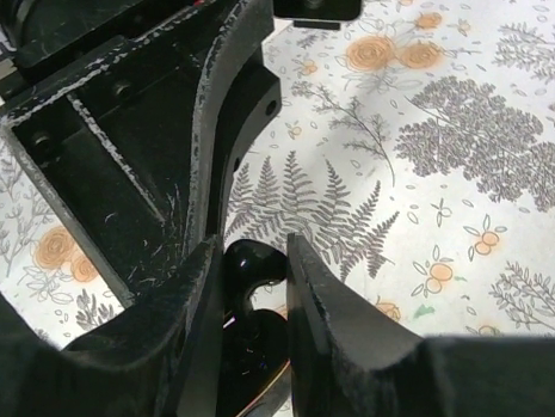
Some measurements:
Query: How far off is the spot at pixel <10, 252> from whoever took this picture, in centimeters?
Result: Close to 42.9 centimeters.
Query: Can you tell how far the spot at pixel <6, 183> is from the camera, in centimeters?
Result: I'd say 47.3 centimeters.
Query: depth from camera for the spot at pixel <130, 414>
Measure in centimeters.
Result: Depth: 5.1 centimeters.
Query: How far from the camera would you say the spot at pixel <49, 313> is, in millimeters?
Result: I'd say 386 millimeters.
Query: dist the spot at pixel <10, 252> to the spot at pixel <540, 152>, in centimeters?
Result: Somewhere around 41.4 centimeters.
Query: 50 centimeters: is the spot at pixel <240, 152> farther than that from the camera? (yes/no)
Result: No.
